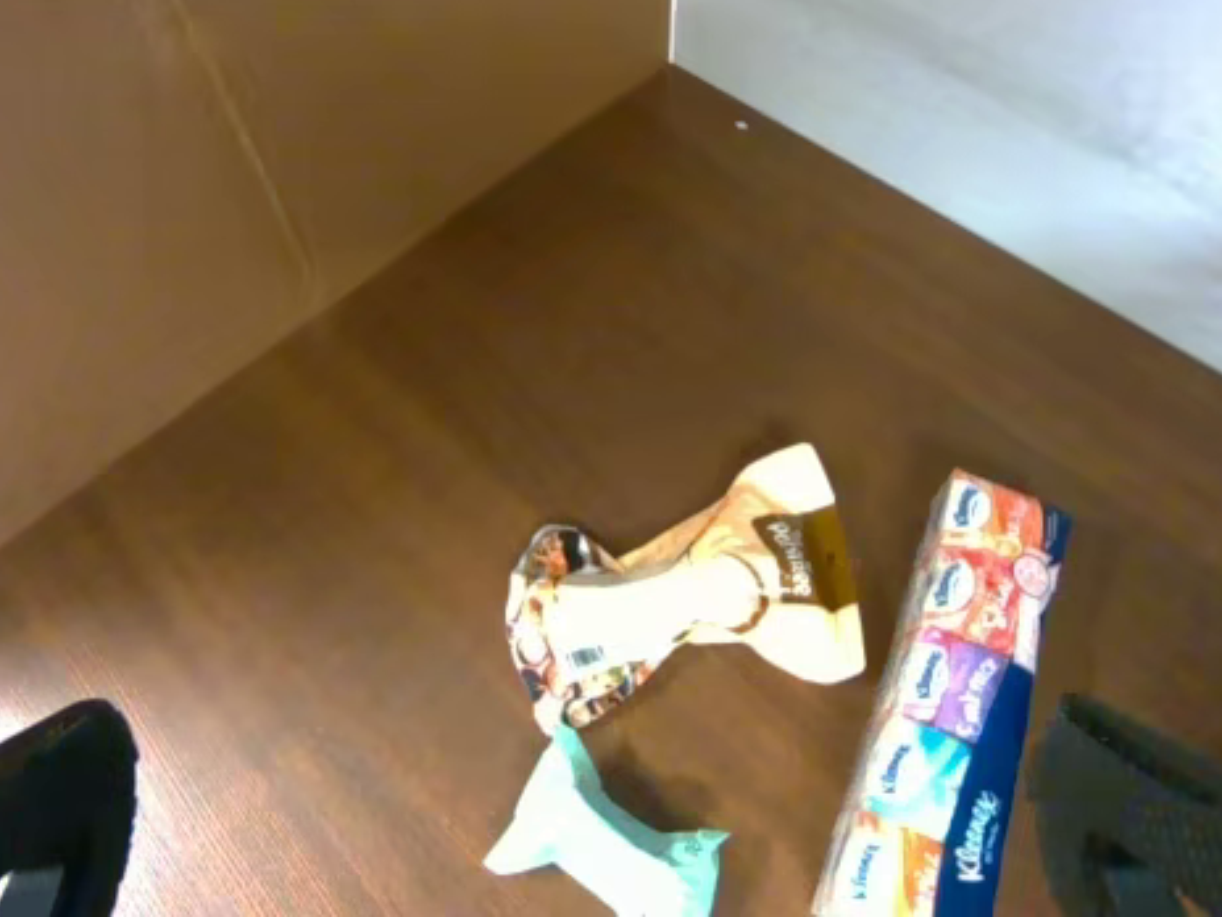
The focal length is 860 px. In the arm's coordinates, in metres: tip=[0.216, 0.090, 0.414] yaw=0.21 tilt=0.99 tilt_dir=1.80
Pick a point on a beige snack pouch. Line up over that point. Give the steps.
Beige snack pouch: at (738, 578)
Going straight down, the gripper lands at: (627, 909)
Gap right in the image ≈ 0.067 m
Gap up in the image ≈ 0.177 m
Image right, in the arm's axes = (cos(yaw), sin(yaw)) = (cos(0.21), sin(0.21)) = (0.978, 0.208)
Image up, in the arm's axes = (-sin(yaw), cos(yaw)) = (-0.208, 0.978)
Move = gap right × image right + gap up × image up = 0.067 × (0.978, 0.208) + 0.177 × (-0.208, 0.978) = (0.029, 0.187) m
New position = tip + move = (0.216, 0.090) + (0.029, 0.187) = (0.245, 0.277) m
Distance to move = √(0.029² + 0.187²) = 0.189 m
Lined up before moving (within 0.02 m)? 0.189 ≥ 0.02, so no
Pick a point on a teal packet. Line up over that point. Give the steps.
Teal packet: at (646, 868)
Going straight down, the gripper lands at: (627, 909)
Gap right in the image ≈ 0.010 m
Gap up in the image ≈ 0.017 m
Image right, in the arm's axes = (cos(yaw), sin(yaw)) = (cos(0.21), sin(0.21)) = (0.978, 0.208)
Image up, in the arm's axes = (-sin(yaw), cos(yaw)) = (-0.208, 0.978)
Move = gap right × image right + gap up × image up = 0.010 × (0.978, 0.208) + 0.017 × (-0.208, 0.978) = (0.006, 0.019) m
New position = tip + move = (0.216, 0.090) + (0.006, 0.019) = (0.222, 0.109) m
Distance to move = √(0.006² + 0.019²) = 0.01992 m
Lined up before moving (within 0.02 m)? 0.01992 < 0.02, so yes
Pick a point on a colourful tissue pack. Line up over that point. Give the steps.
Colourful tissue pack: at (925, 810)
Going straight down, the gripper lands at: (627, 909)
Gap right in the image ≈ 0.151 m
Gap up in the image ≈ 0.043 m
Image right, in the arm's axes = (cos(yaw), sin(yaw)) = (cos(0.21), sin(0.21)) = (0.978, 0.208)
Image up, in the arm's axes = (-sin(yaw), cos(yaw)) = (-0.208, 0.978)
Move = gap right × image right + gap up × image up = 0.151 × (0.978, 0.208) + 0.043 × (-0.208, 0.978) = (0.139, 0.073) m
New position = tip + move = (0.216, 0.090) + (0.139, 0.073) = (0.355, 0.163) m
Distance to move = √(0.139² + 0.073²) = 0.157 m
Lined up before moving (within 0.02 m)? 0.157 ≥ 0.02, so no
